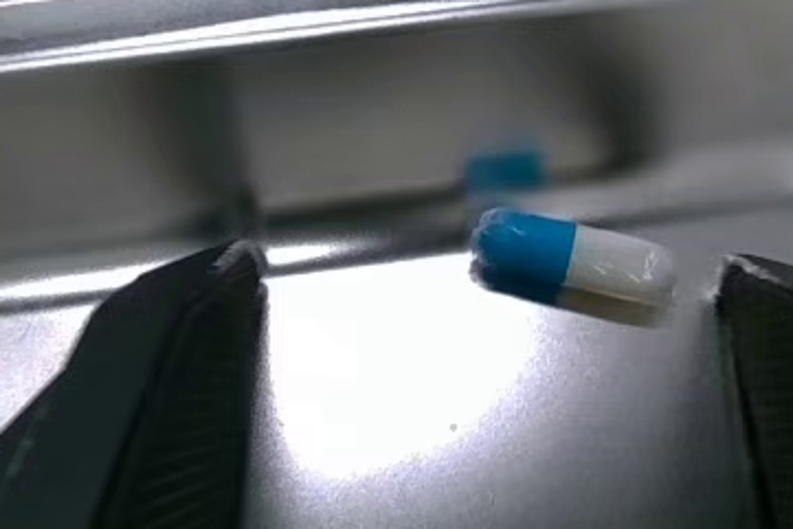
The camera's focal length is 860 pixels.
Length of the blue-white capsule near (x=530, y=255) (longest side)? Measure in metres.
0.025
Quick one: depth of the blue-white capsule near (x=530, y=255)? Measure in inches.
4.0
